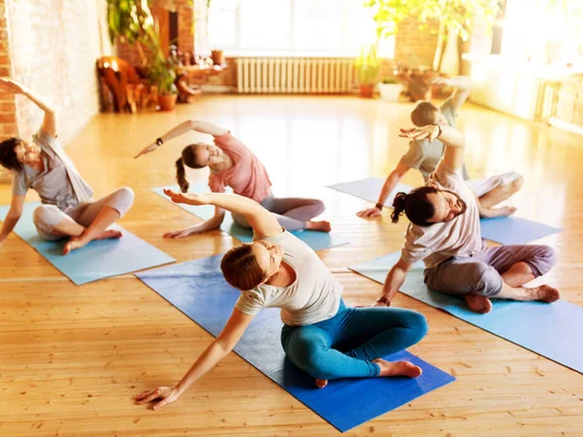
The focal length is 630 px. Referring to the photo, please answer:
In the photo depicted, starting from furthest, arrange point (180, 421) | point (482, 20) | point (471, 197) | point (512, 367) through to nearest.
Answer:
point (482, 20) → point (471, 197) → point (512, 367) → point (180, 421)

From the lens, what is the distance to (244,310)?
6.71ft

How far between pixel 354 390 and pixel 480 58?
8.39m

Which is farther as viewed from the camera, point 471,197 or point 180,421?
point 471,197

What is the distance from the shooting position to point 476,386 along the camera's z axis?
7.62 ft

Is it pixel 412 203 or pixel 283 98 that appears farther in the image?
pixel 283 98

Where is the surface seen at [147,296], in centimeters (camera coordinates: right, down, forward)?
(-69, 38, 302)

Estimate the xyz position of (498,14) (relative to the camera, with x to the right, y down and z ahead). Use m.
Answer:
(3.12, -3.07, 9.54)

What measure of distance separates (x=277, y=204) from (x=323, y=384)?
1.86 m

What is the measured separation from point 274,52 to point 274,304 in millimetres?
9454

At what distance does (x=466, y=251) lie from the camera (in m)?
2.95

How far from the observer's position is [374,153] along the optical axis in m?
6.36

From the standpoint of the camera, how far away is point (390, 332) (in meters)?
2.30

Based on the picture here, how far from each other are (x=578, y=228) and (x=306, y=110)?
5561 mm

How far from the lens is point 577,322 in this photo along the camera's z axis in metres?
2.81

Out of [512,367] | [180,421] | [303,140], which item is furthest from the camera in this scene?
[303,140]

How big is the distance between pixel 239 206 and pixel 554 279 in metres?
2.02

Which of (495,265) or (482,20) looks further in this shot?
(482,20)

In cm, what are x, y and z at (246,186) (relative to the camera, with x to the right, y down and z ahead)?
(-27, -19, 374)

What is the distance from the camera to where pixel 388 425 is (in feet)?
6.84

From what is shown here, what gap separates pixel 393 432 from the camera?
2051 mm

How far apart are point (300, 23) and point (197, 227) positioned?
7900 millimetres

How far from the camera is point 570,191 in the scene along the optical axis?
5.05 m
